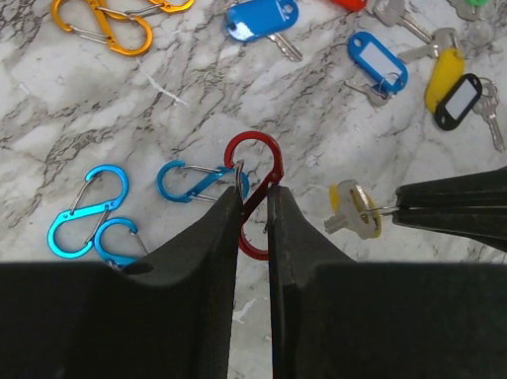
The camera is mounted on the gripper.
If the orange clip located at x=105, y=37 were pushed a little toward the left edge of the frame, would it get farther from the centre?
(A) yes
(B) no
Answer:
(A) yes
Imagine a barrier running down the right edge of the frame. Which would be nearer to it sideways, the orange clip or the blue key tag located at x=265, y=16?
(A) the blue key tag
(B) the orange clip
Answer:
(A) the blue key tag
